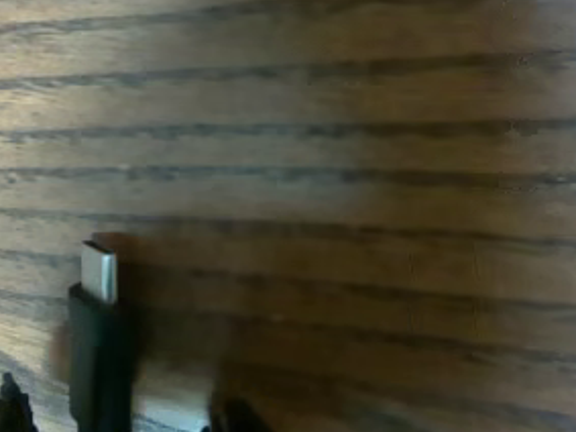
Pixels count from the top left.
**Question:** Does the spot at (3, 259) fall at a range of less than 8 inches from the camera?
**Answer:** yep

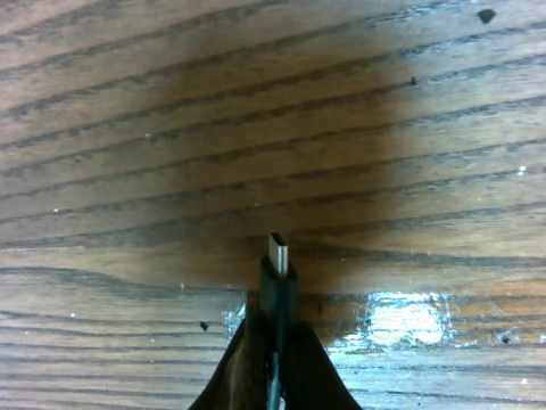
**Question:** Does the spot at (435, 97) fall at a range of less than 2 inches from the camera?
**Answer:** nope

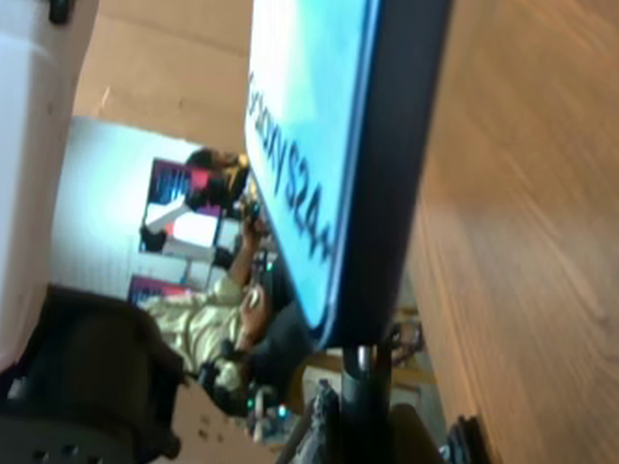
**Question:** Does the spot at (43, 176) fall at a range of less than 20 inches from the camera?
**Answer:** yep

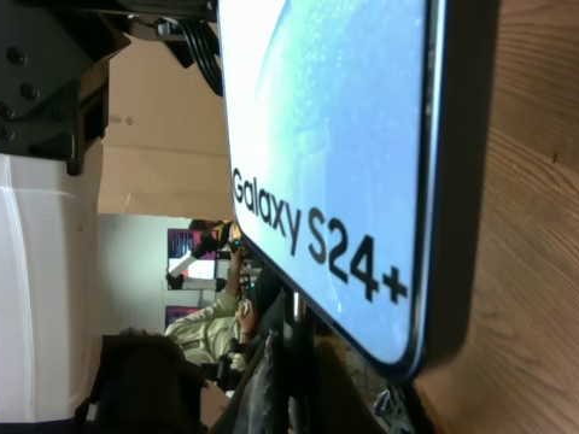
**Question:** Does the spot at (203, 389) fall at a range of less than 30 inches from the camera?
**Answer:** yep

